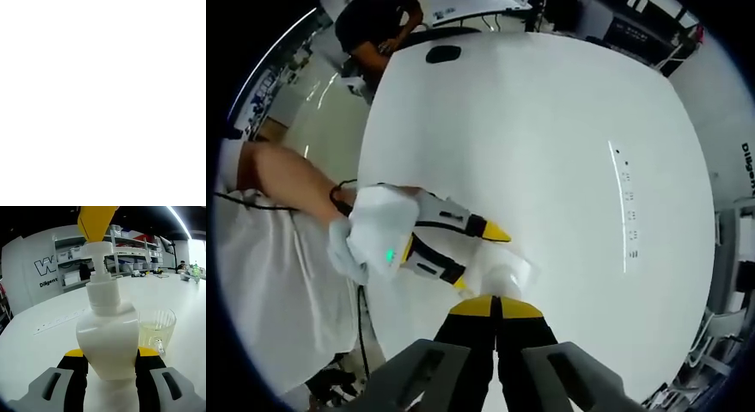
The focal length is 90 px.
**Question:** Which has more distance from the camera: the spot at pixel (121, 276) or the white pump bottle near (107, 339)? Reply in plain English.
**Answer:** The spot at pixel (121, 276) is further away.

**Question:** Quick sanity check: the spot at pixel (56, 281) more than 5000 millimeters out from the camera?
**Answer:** No

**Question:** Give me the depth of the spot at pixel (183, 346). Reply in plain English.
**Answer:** 127 millimeters, roughly.

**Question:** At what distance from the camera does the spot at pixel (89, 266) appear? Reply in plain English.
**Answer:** 2509 millimeters, roughly.

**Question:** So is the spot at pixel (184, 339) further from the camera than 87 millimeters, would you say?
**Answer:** Yes

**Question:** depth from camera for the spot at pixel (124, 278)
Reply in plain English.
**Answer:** 1060 millimeters.

